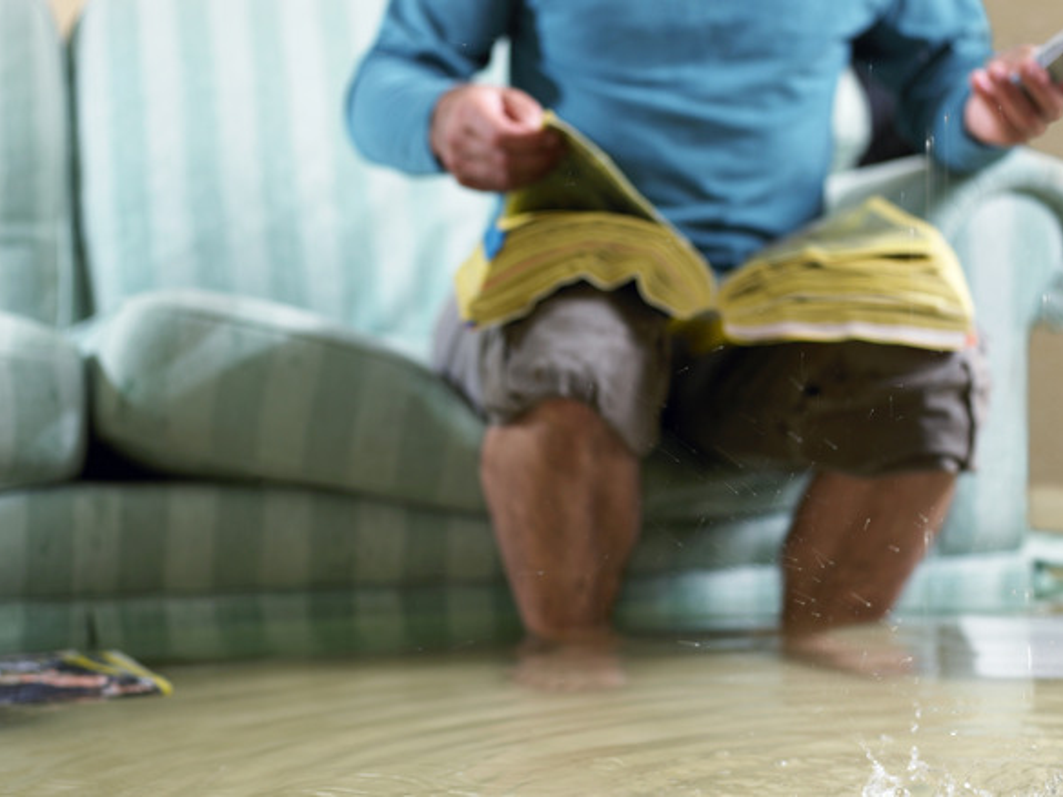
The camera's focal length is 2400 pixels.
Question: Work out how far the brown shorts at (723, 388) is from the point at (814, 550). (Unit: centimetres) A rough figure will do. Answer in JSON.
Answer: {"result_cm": 18}

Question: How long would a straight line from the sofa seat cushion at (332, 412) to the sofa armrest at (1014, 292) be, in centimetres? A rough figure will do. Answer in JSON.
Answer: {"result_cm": 72}

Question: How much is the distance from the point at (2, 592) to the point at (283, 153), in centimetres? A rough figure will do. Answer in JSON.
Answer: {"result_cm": 85}

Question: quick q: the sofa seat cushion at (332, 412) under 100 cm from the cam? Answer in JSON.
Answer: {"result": false}

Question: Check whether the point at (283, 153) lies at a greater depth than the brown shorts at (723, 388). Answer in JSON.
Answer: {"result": true}

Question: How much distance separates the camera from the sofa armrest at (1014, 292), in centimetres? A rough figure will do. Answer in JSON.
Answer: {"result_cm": 251}

